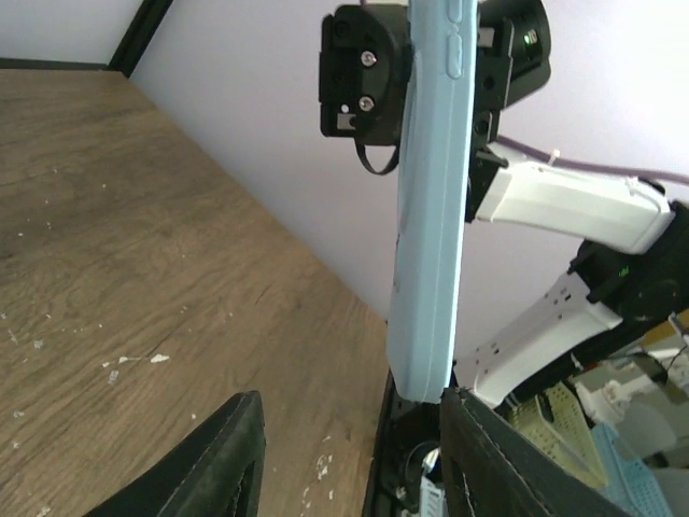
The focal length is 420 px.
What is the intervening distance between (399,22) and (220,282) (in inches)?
17.76

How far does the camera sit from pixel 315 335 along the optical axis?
0.65 meters

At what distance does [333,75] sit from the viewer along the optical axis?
0.23 metres

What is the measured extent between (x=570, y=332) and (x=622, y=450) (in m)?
0.97

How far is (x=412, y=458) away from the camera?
0.58m

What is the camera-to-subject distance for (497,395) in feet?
1.72

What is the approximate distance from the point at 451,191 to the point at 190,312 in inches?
18.12

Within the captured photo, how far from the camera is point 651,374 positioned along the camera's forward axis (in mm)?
820

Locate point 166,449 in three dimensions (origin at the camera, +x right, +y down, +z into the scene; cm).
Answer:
(-16.5, 16.9, 37.8)

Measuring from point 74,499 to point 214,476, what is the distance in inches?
13.23

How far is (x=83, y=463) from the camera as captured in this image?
32.6cm

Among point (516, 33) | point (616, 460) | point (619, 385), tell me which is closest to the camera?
point (516, 33)

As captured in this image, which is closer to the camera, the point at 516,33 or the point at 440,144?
the point at 440,144

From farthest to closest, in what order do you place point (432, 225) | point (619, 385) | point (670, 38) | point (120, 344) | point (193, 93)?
point (619, 385) → point (193, 93) → point (670, 38) → point (120, 344) → point (432, 225)

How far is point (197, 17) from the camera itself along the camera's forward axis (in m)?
0.74

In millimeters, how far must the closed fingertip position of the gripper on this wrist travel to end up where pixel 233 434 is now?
31

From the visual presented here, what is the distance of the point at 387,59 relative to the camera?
19.8cm

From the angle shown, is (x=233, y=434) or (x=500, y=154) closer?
(x=233, y=434)

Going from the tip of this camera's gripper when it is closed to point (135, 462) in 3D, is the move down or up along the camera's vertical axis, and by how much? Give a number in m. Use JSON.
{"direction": "down", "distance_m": 0.135}

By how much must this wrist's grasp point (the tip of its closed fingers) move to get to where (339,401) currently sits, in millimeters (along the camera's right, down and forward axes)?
(-13, 159, 492)

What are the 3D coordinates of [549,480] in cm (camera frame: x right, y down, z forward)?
(2.7, 2.9, 5.6)

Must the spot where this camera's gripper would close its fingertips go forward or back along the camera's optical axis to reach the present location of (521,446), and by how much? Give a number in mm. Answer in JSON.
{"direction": "back", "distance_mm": 30}

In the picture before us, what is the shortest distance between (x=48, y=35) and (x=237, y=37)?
0.28m

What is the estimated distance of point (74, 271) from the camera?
1.411ft

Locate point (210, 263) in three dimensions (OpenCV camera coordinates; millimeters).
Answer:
(-192, 2, 586)

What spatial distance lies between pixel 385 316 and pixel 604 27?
24.41 inches

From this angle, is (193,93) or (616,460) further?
(616,460)
